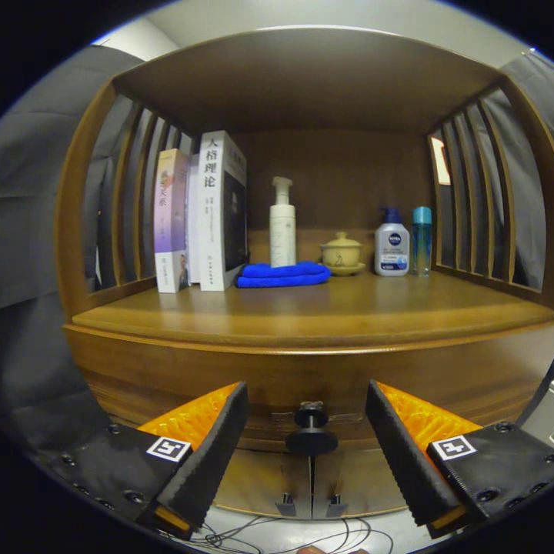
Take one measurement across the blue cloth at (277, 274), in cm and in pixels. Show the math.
Real size ≈ 13.2 cm
Edge pixels: (238, 277), (330, 272)
Size in the image = √((330 − 238)² + (277 − 272)²) = 92 px
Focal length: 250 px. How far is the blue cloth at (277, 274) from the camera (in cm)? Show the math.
Distance from the camera = focal length × real size ÷ size in the image = 250 × 13.2 ÷ 92 = 35.9 cm
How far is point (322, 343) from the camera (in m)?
0.18
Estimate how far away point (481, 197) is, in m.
0.32
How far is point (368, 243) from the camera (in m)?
0.50
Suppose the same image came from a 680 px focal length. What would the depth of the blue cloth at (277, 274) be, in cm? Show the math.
Distance from the camera = focal length × real size ÷ size in the image = 680 × 13.2 ÷ 92 = 97.6 cm
